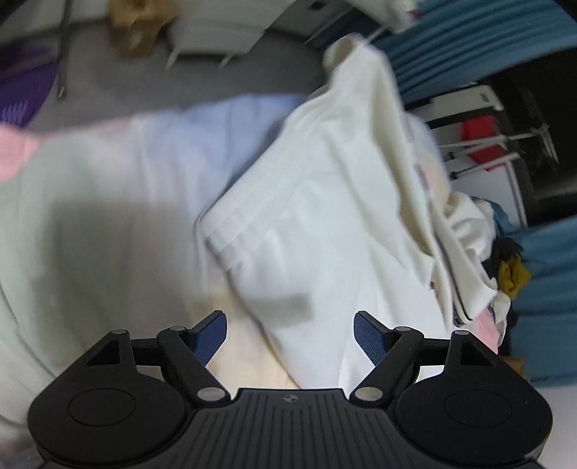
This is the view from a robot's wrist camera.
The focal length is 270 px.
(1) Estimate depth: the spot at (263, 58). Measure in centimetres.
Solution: 132.1 centimetres.
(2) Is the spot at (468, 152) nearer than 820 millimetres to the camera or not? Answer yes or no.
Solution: No.
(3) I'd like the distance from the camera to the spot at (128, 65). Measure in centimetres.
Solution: 78.9 centimetres.
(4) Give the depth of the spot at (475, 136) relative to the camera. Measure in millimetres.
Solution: 1219 millimetres.
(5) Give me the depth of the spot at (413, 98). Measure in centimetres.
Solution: 143.5 centimetres.
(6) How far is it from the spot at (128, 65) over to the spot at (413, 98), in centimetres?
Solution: 165.0 centimetres.
